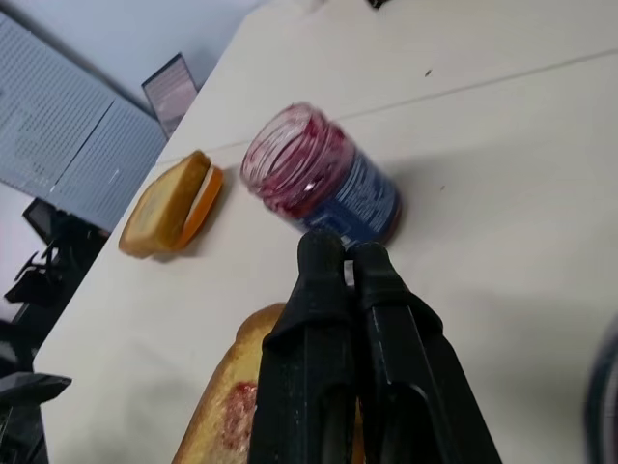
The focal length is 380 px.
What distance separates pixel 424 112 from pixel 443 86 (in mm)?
23

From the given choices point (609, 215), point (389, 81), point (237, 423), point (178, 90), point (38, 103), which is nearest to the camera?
point (609, 215)

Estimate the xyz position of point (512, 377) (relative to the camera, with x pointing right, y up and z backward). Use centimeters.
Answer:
(7.8, -5.5, -14.1)

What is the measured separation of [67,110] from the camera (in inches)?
54.73

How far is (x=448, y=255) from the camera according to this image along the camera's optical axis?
187mm

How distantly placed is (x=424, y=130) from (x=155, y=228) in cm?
26.9

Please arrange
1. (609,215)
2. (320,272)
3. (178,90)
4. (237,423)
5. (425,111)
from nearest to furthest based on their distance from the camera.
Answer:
(320,272) < (609,215) < (237,423) < (425,111) < (178,90)

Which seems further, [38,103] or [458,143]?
[38,103]

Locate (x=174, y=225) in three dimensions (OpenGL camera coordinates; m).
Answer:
(-0.131, 0.006, -0.381)

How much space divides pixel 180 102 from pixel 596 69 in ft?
3.600

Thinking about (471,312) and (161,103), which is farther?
(161,103)

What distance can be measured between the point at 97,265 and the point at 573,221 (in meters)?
0.702

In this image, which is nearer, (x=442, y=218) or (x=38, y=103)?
(x=442, y=218)

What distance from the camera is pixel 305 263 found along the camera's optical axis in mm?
87

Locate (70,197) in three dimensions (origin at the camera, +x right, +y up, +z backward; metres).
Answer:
(-0.893, 0.130, -1.437)

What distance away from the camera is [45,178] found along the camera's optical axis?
1385 millimetres

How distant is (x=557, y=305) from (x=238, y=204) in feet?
0.959

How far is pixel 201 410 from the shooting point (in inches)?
8.89

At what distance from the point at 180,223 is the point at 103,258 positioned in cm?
35.2

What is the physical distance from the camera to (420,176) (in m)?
0.228

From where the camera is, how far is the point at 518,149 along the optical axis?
191 mm

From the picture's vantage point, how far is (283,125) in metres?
0.198

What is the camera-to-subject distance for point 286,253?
282 millimetres
